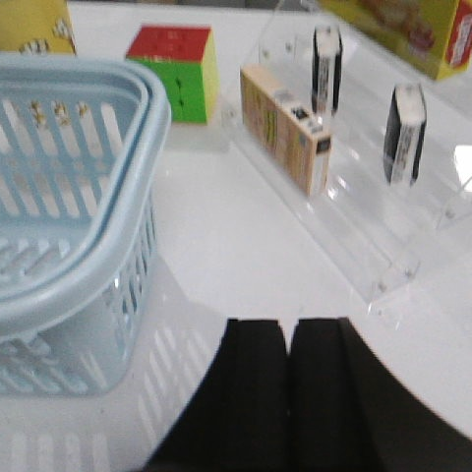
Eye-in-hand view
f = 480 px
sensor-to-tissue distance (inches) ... 15.7
